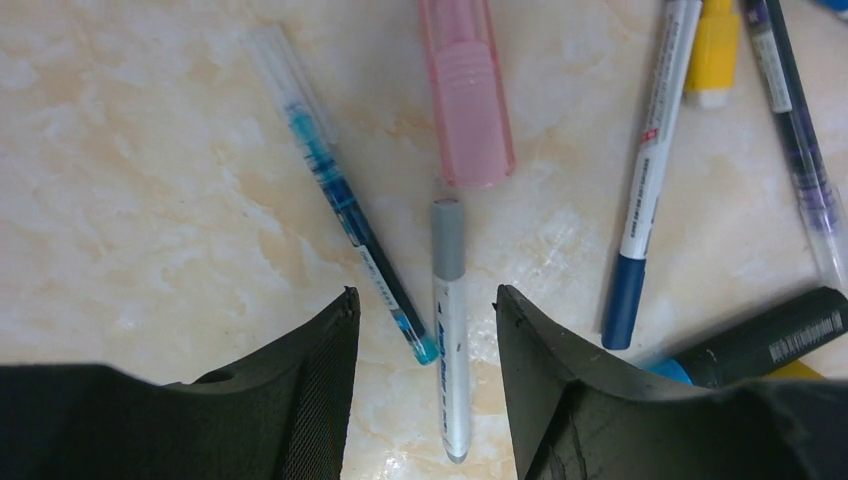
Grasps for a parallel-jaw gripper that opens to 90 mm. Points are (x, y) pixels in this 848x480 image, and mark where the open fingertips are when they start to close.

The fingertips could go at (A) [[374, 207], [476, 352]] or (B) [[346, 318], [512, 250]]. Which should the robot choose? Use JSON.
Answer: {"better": "B", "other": "slips"}

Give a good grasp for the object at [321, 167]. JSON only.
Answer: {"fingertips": [[359, 309], [495, 256]]}

